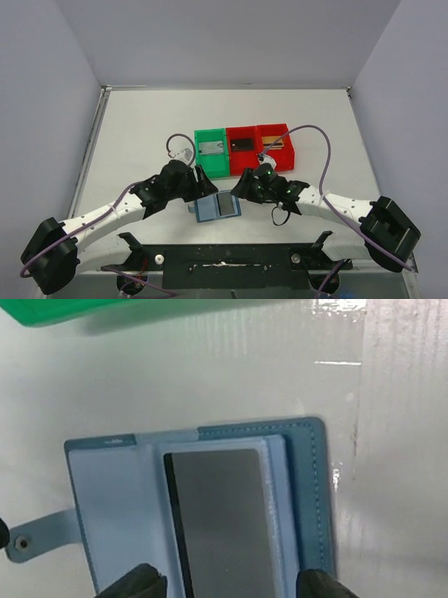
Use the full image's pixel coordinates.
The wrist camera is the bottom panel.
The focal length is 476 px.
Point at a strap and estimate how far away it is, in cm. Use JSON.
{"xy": [36, 539], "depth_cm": 24.8}
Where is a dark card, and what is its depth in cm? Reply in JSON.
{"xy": [229, 541], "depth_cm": 21.0}
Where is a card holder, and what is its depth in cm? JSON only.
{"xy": [307, 511], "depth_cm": 18.6}
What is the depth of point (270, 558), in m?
0.20
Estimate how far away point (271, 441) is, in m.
0.19
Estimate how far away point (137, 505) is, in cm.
24.2
